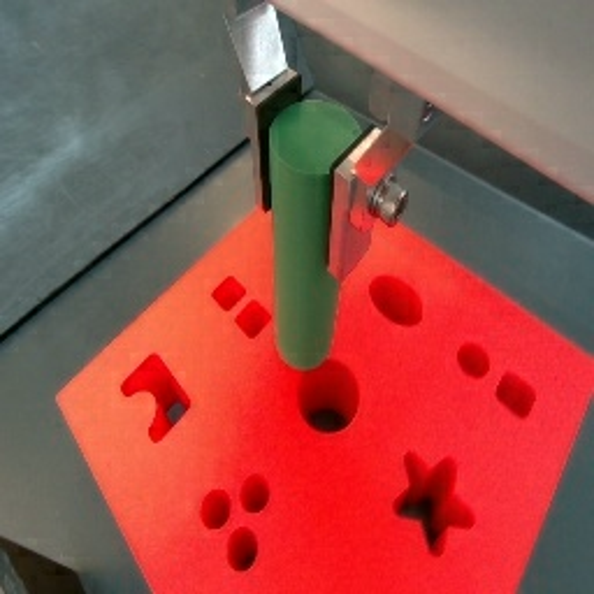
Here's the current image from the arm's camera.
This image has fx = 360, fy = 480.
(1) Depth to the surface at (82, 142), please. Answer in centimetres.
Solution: 33.4
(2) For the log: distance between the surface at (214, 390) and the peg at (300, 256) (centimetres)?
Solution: 10.0
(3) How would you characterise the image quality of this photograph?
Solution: The image is somewhat soft and low in resolution, although the main objects remain clearly visible.
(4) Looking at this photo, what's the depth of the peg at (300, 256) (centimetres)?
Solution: 14.0
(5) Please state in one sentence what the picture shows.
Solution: The picture shows a gripper holding a green cylindrical peg over a red board with variously shaped holes.
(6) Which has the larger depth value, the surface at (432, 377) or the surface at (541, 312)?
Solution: surface at (541, 312)
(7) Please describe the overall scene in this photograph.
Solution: A metal gripper holds a green cylinder upright above a red board containing holes of various shapes, including round holes and a star. The cylinder is positioned near a round hole in the middle of the board. The board rests on a grey surface.
